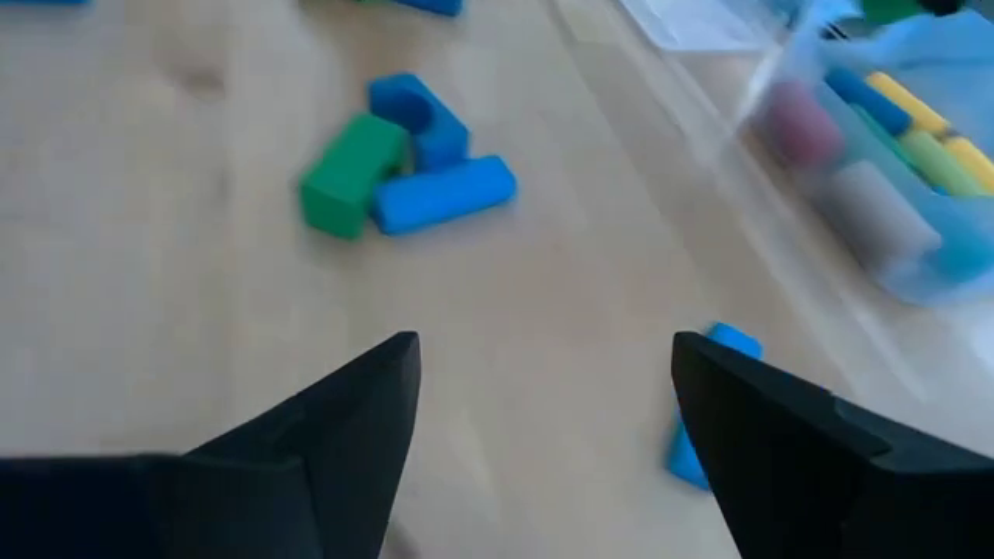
The left/right gap between the gripper fingers and the green block at (x=361, y=160) measures 77mm left.
To center the blue block at (x=406, y=103) on the tool axis, the gripper moves 62mm left and 49mm up.
Seen from the wrist camera, the green block at (x=361, y=160) sits off the gripper axis vertically, at 23mm up.
The depth of the blue block at (x=406, y=103) is 281mm.
To be level with the green block at (x=361, y=160), the gripper must still advance 155mm.
